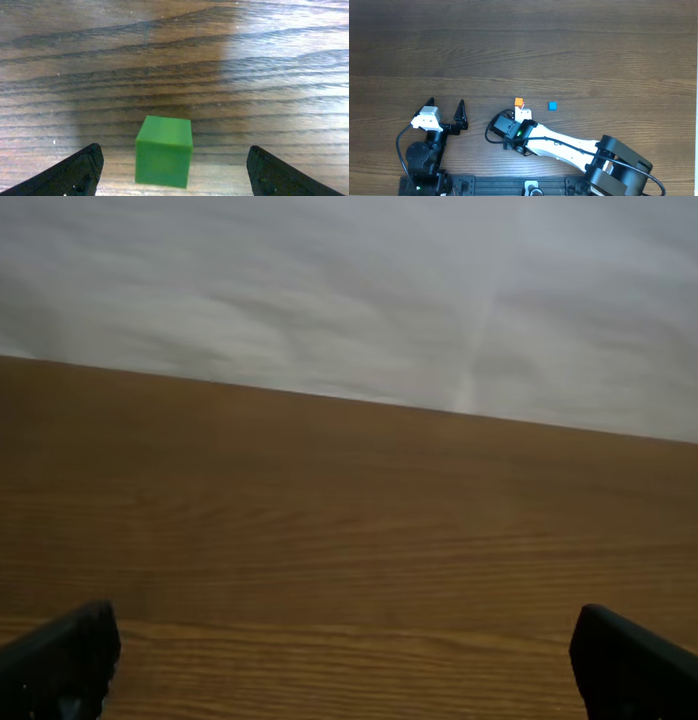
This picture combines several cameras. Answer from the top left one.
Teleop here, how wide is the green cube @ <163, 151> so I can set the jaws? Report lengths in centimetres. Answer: I'd put it at 2.6 centimetres.
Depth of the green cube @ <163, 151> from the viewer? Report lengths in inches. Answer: Its depth is about 3.2 inches.
